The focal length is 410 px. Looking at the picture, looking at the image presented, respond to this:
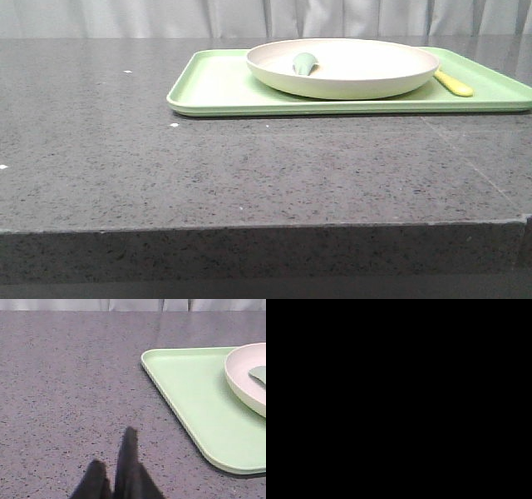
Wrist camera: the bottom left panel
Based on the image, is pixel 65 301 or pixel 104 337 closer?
pixel 104 337

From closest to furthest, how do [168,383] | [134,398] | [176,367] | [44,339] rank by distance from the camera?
[134,398] → [168,383] → [176,367] → [44,339]

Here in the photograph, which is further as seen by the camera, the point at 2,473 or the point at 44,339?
the point at 44,339

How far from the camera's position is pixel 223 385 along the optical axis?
0.551m

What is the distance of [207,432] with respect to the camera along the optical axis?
45.2 cm

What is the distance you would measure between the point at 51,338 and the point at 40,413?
0.689 ft

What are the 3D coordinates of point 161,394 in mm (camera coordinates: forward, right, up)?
(518, 36, 5)

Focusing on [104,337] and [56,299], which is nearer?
[104,337]

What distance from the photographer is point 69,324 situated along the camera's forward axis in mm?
694

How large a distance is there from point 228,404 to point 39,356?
0.866ft

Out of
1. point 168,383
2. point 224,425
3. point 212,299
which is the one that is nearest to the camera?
point 224,425

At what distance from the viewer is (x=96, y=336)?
65.9 centimetres

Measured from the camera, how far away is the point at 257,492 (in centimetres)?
38.4

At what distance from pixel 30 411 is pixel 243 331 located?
1.466ft

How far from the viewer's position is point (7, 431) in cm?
42.3

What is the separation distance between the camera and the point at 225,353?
64.0 cm

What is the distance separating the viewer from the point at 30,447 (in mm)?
405

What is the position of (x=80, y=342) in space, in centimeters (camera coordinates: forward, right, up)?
(63.3, -8.1, 8.7)

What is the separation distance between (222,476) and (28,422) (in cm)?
20.7

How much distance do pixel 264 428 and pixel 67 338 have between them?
32.9cm

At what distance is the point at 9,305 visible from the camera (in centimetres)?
72.3

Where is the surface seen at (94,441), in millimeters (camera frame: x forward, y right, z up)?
(422, -40, -44)

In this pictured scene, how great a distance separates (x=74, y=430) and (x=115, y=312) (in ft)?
1.267
